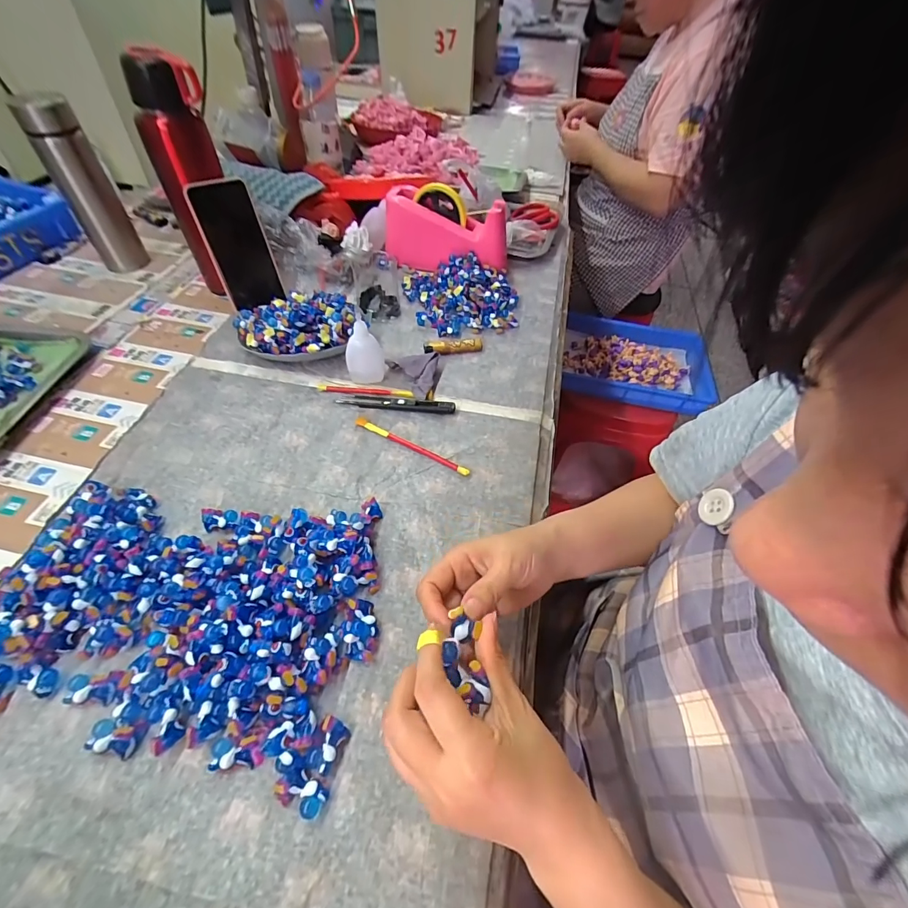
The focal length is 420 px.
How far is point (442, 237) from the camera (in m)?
0.635
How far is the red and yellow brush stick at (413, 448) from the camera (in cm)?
46.0
